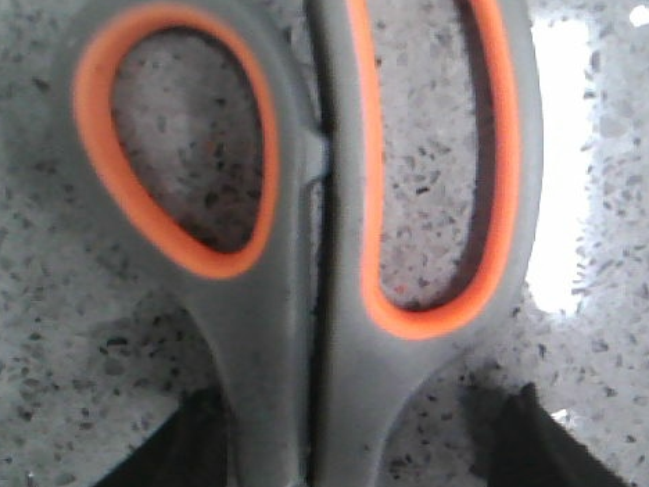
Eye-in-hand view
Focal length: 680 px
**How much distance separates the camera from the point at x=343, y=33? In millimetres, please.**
About 108 millimetres.

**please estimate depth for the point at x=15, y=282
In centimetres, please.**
About 12.5 centimetres.

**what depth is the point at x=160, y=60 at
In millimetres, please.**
About 118 millimetres.

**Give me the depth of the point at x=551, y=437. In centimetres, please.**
About 9.6 centimetres.

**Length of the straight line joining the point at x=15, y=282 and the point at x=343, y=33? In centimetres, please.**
About 7.2 centimetres.

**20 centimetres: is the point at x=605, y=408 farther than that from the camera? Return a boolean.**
False

